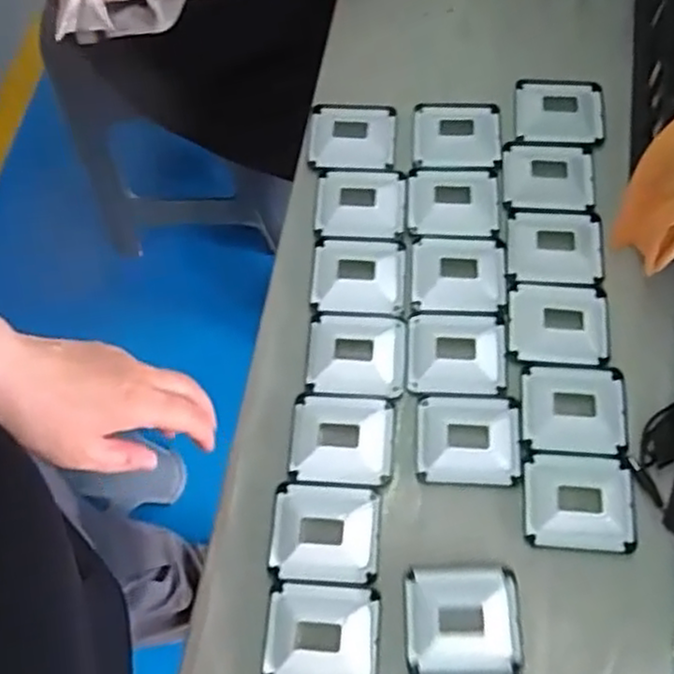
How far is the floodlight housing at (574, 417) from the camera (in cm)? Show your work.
Edges: (521, 411), (625, 411)
Actual span: about 8.1 cm
Span in the image = 625 - 521 = 104 px
Focal length: about 720 px
Distance = focal length * actual span / span in the image = 720 * 8.1 / 104 = 56.1 cm
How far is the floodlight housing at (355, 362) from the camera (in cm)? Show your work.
Edges: (307, 356), (405, 356)
Actual span: about 7.9 cm
Span in the image = 405 - 307 = 98 px
Distance = focal length * actual span / span in the image = 720 * 7.9 / 98 = 58.0 cm
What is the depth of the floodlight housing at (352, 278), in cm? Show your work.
Edges: (312, 278), (404, 278)
Actual span: about 7.7 cm
Span in the image = 404 - 312 = 92 px
Distance = focal length * actual span / span in the image = 720 * 7.7 / 92 = 60.3 cm
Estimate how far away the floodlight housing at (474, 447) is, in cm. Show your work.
Edges: (417, 441), (519, 441)
Actual span: about 7.8 cm
Span in the image = 519 - 417 = 102 px
Distance = focal length * actual span / span in the image = 720 * 7.8 / 102 = 55.1 cm
